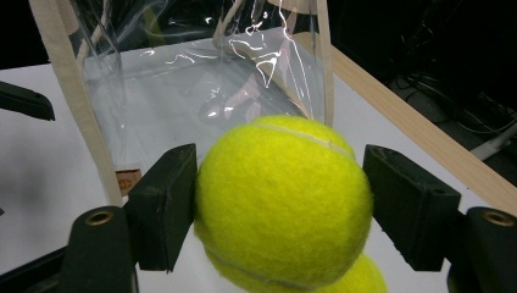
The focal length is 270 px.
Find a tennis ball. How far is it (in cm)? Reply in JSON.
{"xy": [282, 217], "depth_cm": 6.5}
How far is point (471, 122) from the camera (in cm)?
148.2
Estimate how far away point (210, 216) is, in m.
0.073
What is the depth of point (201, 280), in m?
0.211
